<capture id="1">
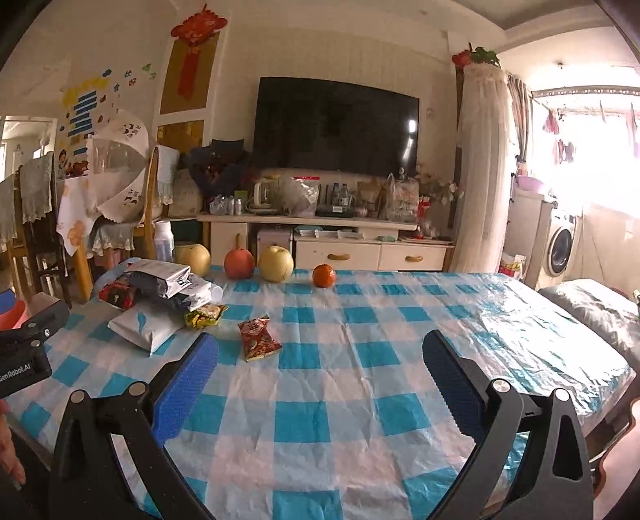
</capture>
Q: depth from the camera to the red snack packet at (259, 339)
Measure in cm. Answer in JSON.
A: {"answer_cm": 32.6}
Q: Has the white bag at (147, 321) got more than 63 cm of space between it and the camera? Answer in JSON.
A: {"answer": false}
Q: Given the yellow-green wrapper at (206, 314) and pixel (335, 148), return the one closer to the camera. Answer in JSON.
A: {"answer": "yellow-green wrapper at (206, 314)"}
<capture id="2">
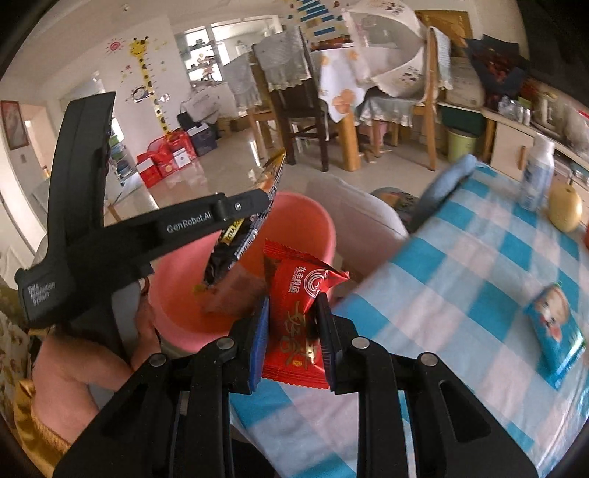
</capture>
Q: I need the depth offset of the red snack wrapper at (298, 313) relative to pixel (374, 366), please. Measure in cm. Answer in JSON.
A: {"answer_cm": 4.0}
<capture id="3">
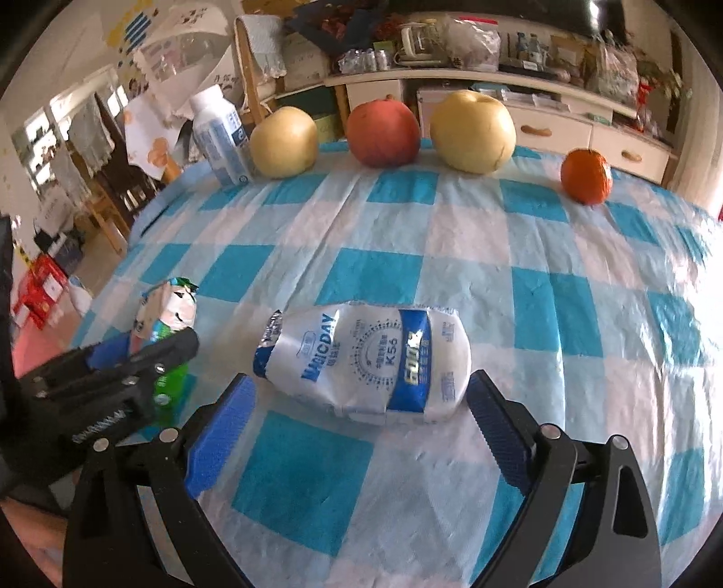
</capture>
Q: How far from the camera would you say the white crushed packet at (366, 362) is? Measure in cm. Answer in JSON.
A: {"answer_cm": 10.7}
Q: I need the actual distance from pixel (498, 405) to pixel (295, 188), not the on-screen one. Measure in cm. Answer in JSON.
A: {"answer_cm": 25.5}
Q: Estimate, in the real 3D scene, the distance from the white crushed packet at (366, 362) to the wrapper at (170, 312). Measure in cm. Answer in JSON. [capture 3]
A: {"answer_cm": 12.6}
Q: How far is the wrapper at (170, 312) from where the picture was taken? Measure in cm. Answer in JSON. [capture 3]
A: {"answer_cm": 14.1}
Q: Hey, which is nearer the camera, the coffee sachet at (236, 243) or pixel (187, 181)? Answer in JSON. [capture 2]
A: {"answer": "coffee sachet at (236, 243)"}
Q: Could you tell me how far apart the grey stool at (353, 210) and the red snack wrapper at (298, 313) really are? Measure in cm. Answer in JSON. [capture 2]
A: {"answer_cm": 24.5}
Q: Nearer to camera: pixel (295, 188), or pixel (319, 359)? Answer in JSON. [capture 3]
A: {"answer": "pixel (319, 359)"}
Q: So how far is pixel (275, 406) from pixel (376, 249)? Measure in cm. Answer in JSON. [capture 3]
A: {"answer_cm": 11.3}
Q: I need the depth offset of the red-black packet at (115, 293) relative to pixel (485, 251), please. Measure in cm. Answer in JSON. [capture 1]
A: {"answer_cm": -122.7}
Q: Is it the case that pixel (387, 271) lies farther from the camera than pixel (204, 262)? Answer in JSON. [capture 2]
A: {"answer": false}
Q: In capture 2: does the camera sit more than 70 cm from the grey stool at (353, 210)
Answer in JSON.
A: {"answer": false}
